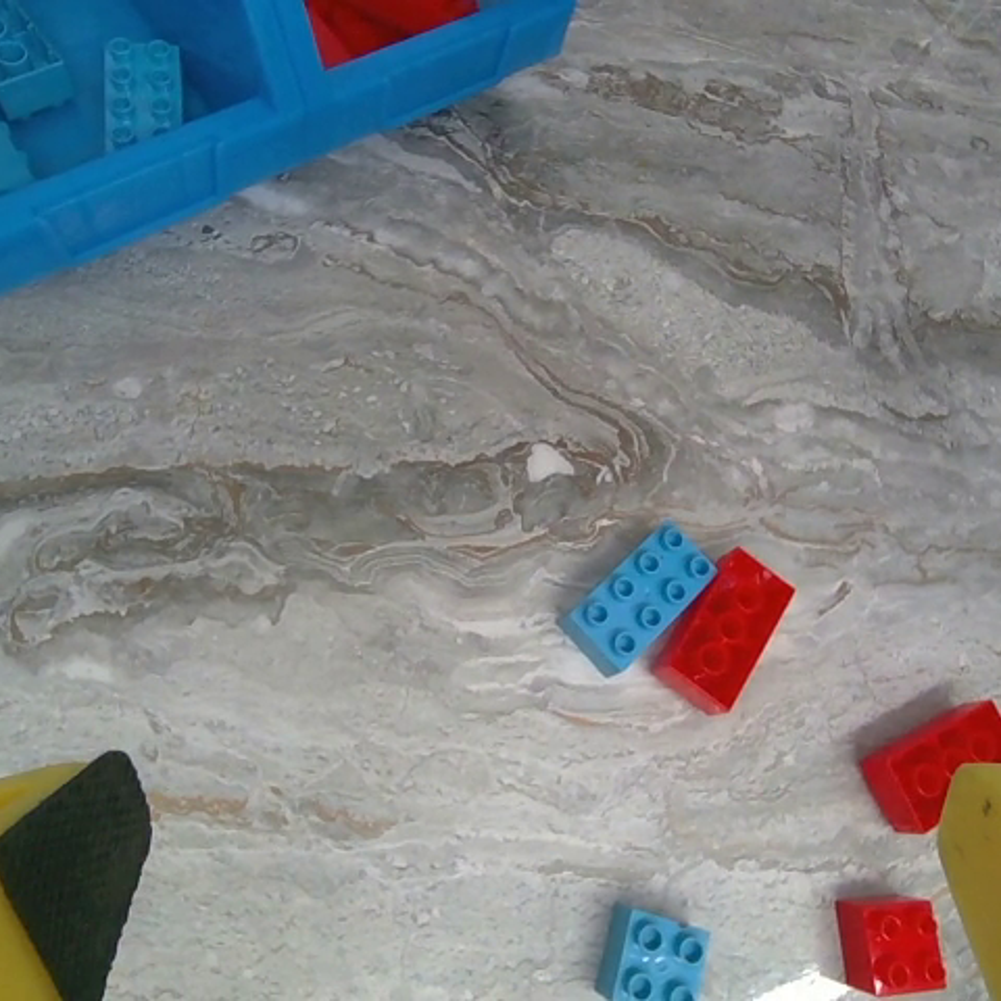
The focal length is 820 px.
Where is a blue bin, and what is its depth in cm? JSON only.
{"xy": [265, 109], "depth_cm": 33.0}
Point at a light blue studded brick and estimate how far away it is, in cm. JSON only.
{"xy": [144, 84], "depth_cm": 36.1}
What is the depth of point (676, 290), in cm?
41.9
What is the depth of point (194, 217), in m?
0.37
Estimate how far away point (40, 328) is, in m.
0.34
